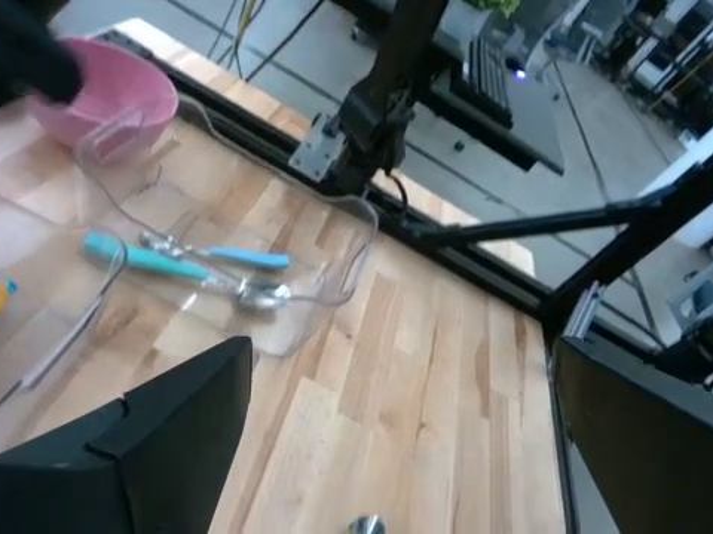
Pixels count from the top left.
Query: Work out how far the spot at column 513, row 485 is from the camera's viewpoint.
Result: About 49.6 centimeters
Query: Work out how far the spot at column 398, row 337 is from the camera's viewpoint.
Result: About 56.1 centimeters
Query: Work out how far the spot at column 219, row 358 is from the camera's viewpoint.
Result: About 9.2 centimeters
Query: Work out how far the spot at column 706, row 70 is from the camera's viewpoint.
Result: About 444.0 centimeters
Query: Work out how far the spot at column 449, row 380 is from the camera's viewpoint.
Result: About 55.4 centimeters
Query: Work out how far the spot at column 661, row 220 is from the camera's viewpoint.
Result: About 59.2 centimeters
